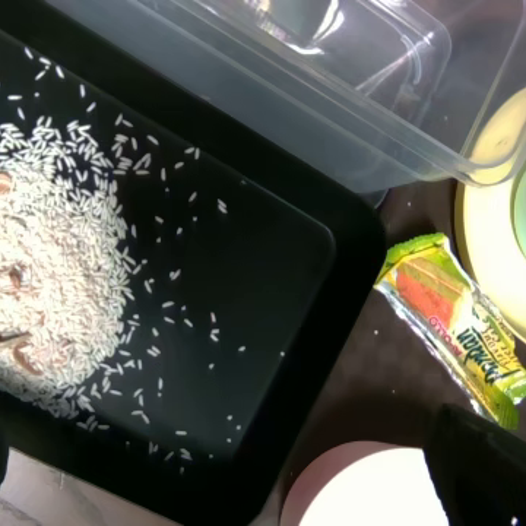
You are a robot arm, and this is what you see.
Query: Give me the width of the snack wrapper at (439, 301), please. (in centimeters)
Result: 4.9
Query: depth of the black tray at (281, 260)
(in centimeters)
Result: 28.1
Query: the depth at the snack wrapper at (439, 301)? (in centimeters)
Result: 29.5
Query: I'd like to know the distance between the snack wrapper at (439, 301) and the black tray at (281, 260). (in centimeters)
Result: 10.5
